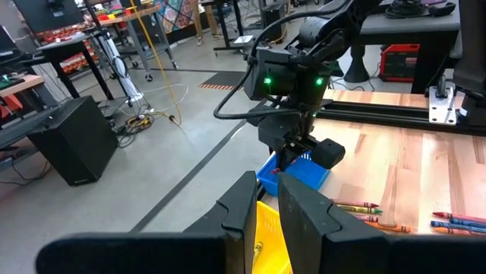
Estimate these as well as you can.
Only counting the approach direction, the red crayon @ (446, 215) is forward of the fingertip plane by 9.3 inches.
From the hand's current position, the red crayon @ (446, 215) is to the right.
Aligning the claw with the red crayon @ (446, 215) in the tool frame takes 12.5 inches to the right and 7.8 inches down.
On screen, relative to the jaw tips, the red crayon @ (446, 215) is lower.
